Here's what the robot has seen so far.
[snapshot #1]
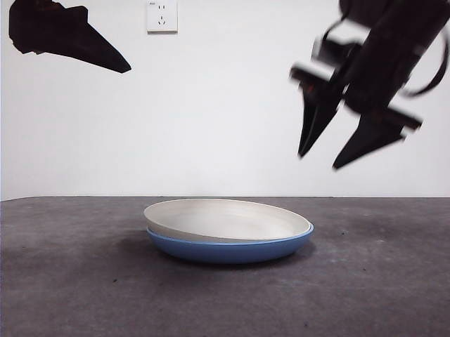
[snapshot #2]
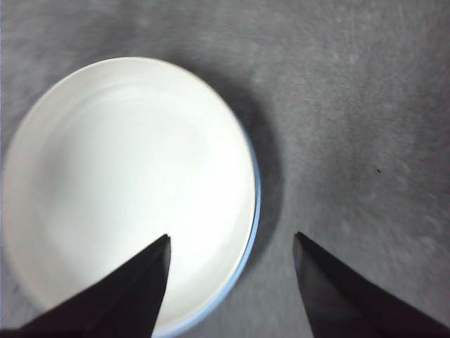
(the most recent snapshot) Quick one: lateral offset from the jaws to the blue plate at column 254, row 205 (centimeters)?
1.4 cm to the right
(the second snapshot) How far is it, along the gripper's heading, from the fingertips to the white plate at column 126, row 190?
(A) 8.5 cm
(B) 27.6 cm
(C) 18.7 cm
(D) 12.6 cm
(D) 12.6 cm
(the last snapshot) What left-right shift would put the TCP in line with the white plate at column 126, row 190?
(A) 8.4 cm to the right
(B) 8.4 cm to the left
(B) 8.4 cm to the left
